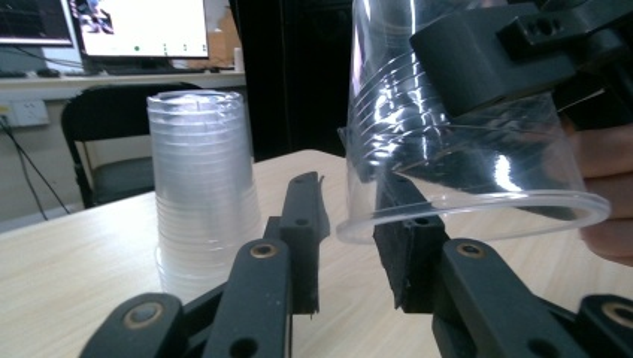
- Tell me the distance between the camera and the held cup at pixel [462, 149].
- Somewhere near 8.8 cm.
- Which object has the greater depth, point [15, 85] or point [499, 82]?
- Point [15, 85] sits farther back.
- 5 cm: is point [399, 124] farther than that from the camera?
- Yep
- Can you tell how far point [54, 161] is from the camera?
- About 131.6 cm from the camera.
